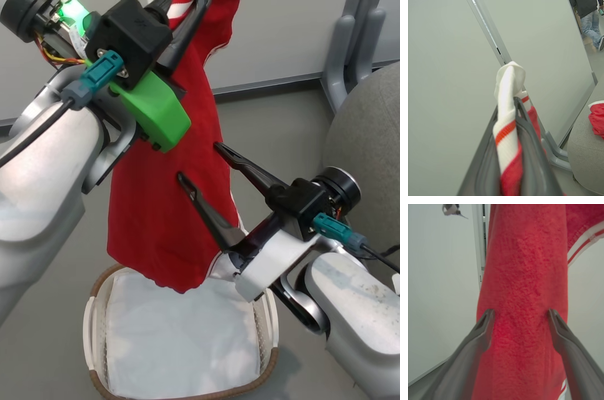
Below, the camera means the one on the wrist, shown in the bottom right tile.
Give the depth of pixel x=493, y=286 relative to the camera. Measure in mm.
I'd estimate 117 mm.
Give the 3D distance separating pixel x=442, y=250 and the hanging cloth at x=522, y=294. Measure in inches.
Roughly 22.2 in.
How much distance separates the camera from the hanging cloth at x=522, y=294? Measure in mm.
It's about 113 mm away.
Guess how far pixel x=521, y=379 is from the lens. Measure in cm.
Estimated at 11.6 cm.
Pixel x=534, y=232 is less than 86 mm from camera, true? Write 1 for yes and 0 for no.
0
